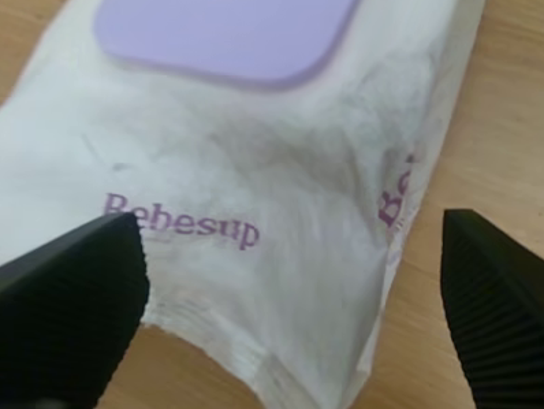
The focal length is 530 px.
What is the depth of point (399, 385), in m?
0.161
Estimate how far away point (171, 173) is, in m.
0.142
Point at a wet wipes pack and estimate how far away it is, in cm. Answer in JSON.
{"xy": [242, 85], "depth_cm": 12.5}
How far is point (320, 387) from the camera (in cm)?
11.7
